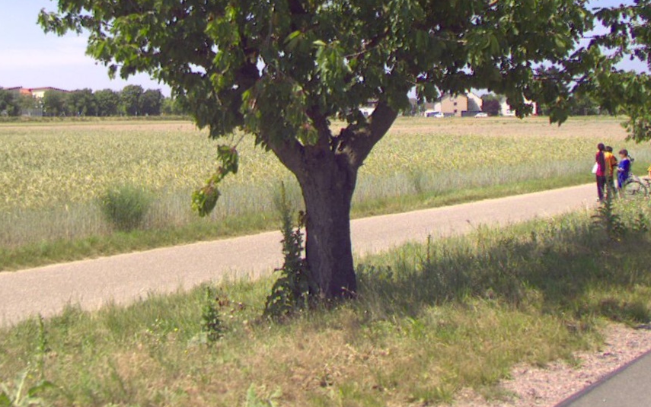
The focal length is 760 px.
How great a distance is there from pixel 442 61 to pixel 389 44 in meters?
1.10

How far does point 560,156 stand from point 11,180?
67.6ft

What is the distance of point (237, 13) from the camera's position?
21.8ft

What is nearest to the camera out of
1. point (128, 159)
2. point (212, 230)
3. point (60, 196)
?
point (60, 196)

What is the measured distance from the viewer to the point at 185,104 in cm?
638

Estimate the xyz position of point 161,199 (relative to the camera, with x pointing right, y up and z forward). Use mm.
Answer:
(-3389, 34, 15526)

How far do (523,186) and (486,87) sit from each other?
18.0 meters

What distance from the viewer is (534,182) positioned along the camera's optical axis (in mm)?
26204

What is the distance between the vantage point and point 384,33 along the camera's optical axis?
7419 mm

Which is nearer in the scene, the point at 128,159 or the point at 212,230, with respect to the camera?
the point at 212,230

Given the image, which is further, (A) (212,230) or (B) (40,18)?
(A) (212,230)

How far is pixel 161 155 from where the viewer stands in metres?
20.6

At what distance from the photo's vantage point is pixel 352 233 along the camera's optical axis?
15977 mm

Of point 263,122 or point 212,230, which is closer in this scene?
point 263,122

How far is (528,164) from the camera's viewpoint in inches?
1084

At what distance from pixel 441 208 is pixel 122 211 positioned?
30.8 ft

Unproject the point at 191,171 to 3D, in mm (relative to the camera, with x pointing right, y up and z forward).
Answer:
(-3111, 676, 17451)

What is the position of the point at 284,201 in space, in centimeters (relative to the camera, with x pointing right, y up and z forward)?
(-48, 2, 872)

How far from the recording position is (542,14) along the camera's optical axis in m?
7.03

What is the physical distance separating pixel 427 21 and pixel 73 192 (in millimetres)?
8602

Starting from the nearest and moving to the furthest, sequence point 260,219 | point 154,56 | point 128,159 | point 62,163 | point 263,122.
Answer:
point 263,122 → point 154,56 → point 260,219 → point 62,163 → point 128,159

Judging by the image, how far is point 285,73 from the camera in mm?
6531

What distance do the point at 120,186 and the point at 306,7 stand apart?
26.4ft
